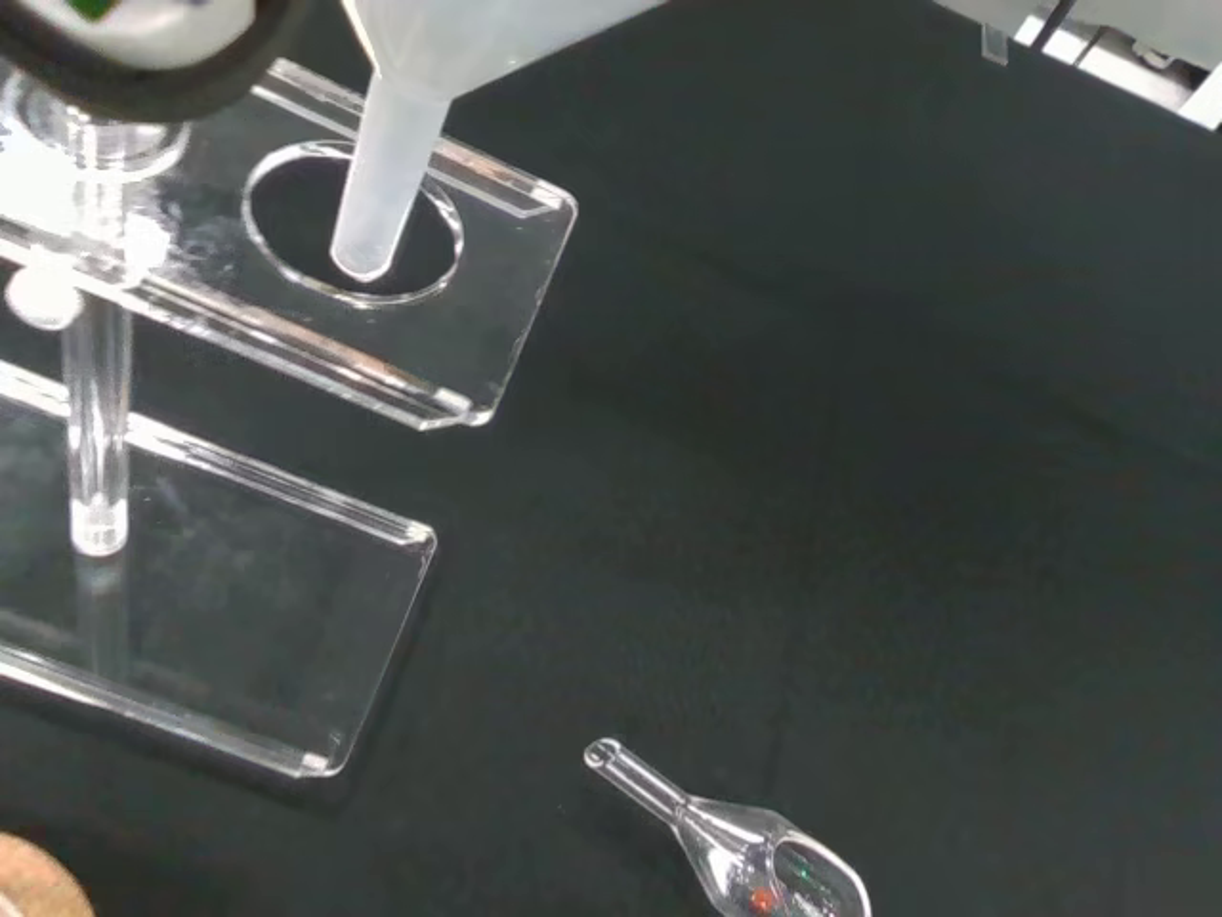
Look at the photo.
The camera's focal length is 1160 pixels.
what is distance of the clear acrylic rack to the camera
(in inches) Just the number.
15.0
